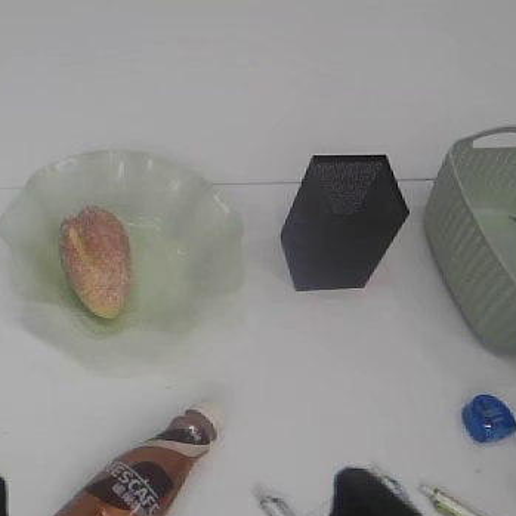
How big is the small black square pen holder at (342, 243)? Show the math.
Actual span ≈ 12.4 cm
Edge pixels: (345, 155), (345, 287)
Span in pixels = 287 - 155 = 132 px
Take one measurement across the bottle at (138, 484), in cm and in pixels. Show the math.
Actual span ≈ 5.1 cm
Edge pixels: (114, 460), (164, 510)
Span in pixels = √((164 - 114)² + (510 - 460)²) = 71 px
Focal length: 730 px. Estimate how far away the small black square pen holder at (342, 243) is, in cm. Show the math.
Distance from the camera = focal length × actual span / span in pixels = 730 × 12.4 / 132 = 68.6 cm
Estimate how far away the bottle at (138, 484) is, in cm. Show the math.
Distance from the camera = focal length × actual span / span in pixels = 730 × 5.1 / 71 = 52.4 cm
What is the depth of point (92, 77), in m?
0.83
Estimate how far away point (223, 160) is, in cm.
78.5
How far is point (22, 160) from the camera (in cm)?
75.0
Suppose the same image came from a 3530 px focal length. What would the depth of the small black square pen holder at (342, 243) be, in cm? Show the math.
Distance from the camera = focal length × actual span / span in pixels = 3530 × 12.4 / 132 = 331.6 cm
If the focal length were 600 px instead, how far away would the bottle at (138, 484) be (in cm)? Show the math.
Distance from the camera = focal length × actual span / span in pixels = 600 × 5.1 / 71 = 43.1 cm
